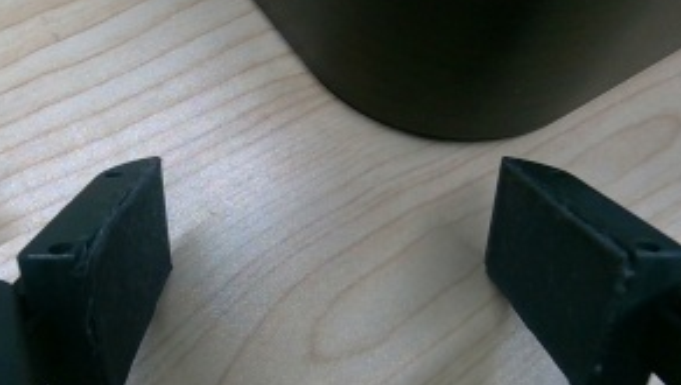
**Question:** Estimate how far pixel <600, 295> lies from pixel <29, 78> in the physical scene.
**Answer:** 12.8 centimetres

**Question:** Calculate the distance from pixel <588, 274> to pixel <68, 80>.
**Answer:** 11.7 centimetres

**Question:** Hey, which is nearer the camera, pixel <381, 211> or pixel <588, 274>?
**Answer:** Pixel <588, 274>

**Question:** Estimate how far pixel <381, 211> lies from pixel <607, 94> in the physical scene.
**Answer:** 6.7 centimetres

**Question:** What's the depth to pixel <607, 94>?
**Answer:** 13.1 centimetres

**Question:** please estimate depth for pixel <29, 78>
**Answer:** 11.8 centimetres

**Question:** Which of these is closer to the viewer: pixel <75, 269> or pixel <68, 80>?
**Answer:** Pixel <75, 269>

**Question:** How much distance separates the camera from pixel <600, 295>?
**Answer:** 6.8 centimetres

